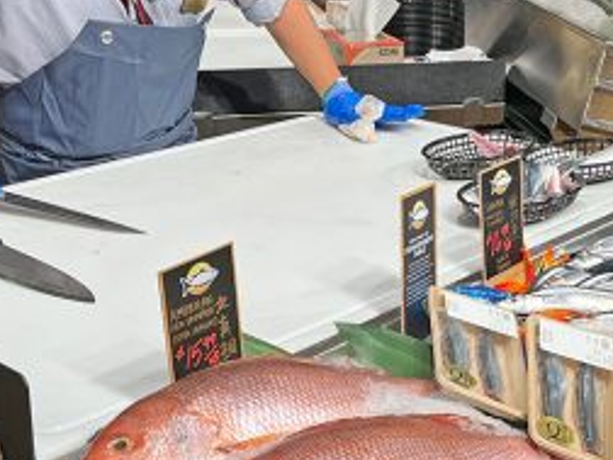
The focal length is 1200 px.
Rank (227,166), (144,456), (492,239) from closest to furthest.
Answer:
1. (144,456)
2. (492,239)
3. (227,166)

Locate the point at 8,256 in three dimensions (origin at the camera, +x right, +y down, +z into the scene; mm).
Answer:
(-453, 40, 1892)

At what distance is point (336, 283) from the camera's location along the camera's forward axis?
187 cm

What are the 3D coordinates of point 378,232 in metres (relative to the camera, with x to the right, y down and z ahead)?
(0.13, 0.00, 2.09)

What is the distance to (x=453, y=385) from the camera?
1.45 meters

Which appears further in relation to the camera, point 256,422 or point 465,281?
point 465,281

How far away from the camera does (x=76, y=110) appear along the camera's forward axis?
2567 millimetres

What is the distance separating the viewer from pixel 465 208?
2.19 m

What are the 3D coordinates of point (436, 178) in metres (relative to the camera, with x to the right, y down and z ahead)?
(0.26, -0.10, 2.39)

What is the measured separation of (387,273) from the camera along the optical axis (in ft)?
6.23

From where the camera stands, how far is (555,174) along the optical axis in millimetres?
2171

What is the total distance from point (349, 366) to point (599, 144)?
1.14 m

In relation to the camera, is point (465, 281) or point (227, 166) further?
point (227, 166)

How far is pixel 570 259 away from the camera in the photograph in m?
1.79

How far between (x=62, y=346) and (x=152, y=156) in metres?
0.94

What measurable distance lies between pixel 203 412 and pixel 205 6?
1.56 meters

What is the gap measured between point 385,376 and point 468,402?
107 millimetres

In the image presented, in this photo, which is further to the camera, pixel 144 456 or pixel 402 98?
pixel 402 98

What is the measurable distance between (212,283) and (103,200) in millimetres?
846

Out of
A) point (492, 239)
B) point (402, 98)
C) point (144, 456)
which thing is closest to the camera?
point (144, 456)

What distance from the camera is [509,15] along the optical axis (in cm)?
436

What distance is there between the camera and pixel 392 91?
11.9 feet

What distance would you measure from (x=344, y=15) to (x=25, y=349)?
2.67m
